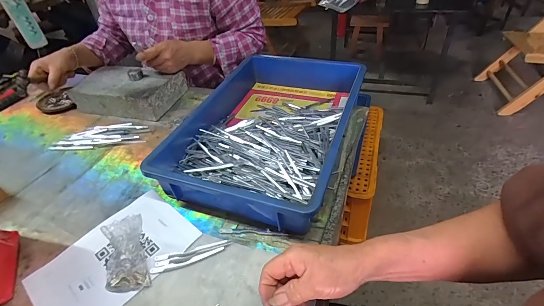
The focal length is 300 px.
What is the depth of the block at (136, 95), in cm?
76.5
